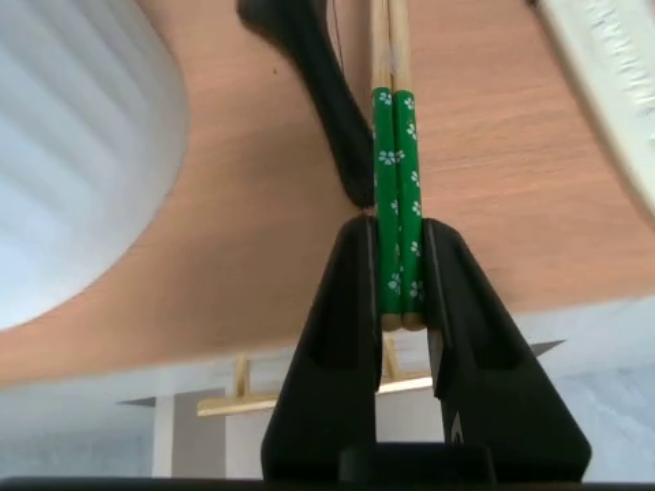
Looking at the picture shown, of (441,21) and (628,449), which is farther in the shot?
(628,449)

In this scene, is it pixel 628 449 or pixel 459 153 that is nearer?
pixel 459 153

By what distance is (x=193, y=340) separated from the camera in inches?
6.77

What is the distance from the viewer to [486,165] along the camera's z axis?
0.595ft

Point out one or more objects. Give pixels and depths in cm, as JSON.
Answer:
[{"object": "green chopsticks", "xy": [395, 150], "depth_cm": 14.2}]

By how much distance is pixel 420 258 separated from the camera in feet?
0.416

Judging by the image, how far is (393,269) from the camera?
12.4 cm

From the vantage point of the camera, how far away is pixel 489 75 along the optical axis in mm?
201

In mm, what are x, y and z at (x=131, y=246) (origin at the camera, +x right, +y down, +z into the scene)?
(-79, 0, 189)

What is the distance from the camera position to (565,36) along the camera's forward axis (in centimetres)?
19.3

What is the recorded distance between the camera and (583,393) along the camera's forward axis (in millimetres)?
785

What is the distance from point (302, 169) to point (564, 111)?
0.383ft

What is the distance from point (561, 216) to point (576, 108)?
54 millimetres

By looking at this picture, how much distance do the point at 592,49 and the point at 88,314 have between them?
239 mm

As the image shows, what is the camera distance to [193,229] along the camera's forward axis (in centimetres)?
18.9

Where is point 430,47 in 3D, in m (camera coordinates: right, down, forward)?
(0.050, -0.097, 0.214)

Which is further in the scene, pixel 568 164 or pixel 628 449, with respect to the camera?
pixel 628 449

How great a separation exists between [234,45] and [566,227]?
18.1 cm
